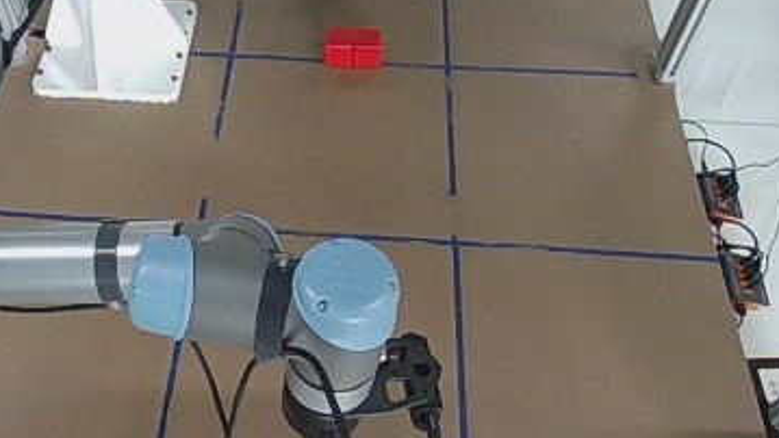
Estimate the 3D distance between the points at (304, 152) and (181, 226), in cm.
65.6
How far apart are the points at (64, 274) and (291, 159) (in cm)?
68.4
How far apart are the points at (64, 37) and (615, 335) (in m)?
1.072
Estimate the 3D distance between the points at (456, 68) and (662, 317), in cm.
58.3
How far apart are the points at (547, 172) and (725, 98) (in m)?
0.518
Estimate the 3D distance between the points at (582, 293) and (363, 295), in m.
0.742
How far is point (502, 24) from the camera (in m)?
1.531
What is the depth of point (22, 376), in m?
1.108
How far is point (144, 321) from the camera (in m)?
0.588
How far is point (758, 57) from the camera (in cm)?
163.7
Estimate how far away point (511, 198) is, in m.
1.292
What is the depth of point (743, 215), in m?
1.379
